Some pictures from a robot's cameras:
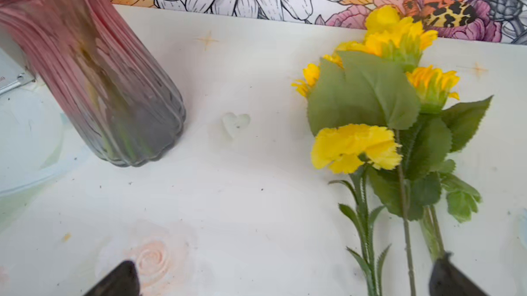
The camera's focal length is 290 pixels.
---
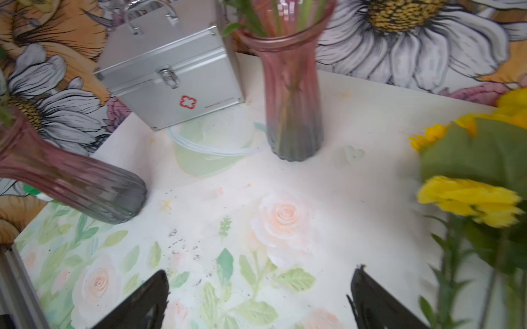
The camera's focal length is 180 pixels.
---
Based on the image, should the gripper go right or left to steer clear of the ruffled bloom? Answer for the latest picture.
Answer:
left
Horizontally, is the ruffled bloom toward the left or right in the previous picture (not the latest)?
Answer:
right
